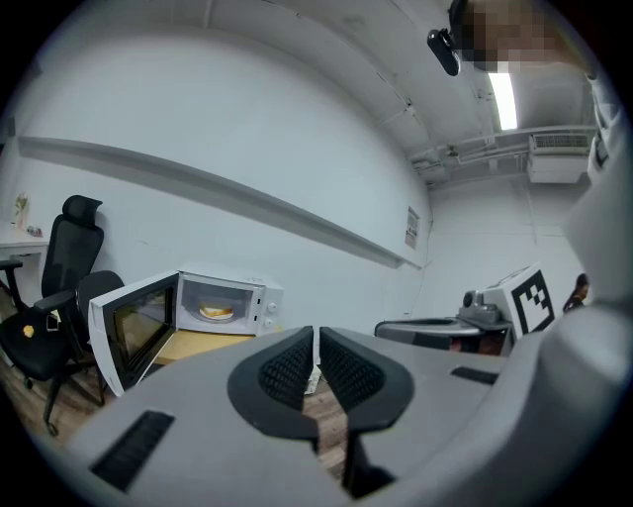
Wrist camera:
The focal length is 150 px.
farther from lens, the spot at pixel x=442, y=266 or the spot at pixel x=381, y=220:
spot at pixel x=442, y=266
the spot at pixel x=386, y=280 distance from lens (feet):
6
distance camera to the spot at pixel x=310, y=264 (feet):
4
distance camera to the spot at pixel x=242, y=313 (feet):
2
point-to-point distance the spot at pixel x=221, y=161–the spot at pixel x=386, y=280 (feet):
7
the spot at pixel x=221, y=161/the spot at pixel x=187, y=331 closer to camera:
spot at pixel x=187, y=331
dist the spot at pixel x=442, y=266 to the spot at pixel x=310, y=264 (feet):
8
